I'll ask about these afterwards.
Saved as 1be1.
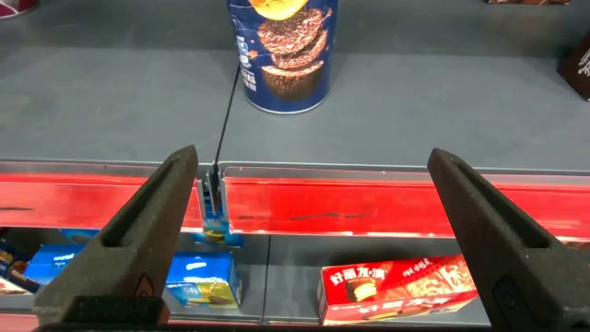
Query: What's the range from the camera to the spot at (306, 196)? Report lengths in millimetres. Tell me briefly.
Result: That's 195 millimetres.
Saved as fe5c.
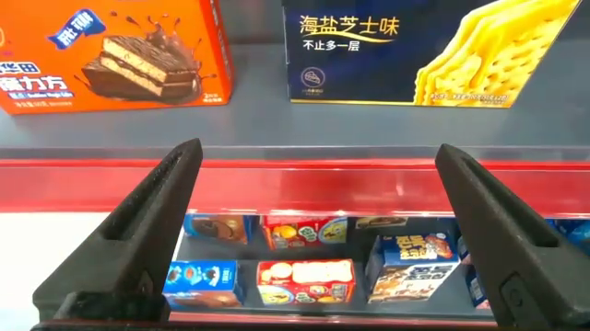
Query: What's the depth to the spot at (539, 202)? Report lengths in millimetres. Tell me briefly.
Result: The camera is 192 millimetres from the spot at (539, 202).
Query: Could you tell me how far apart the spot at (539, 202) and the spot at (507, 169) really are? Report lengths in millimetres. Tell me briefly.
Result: Somewhere around 32 millimetres.
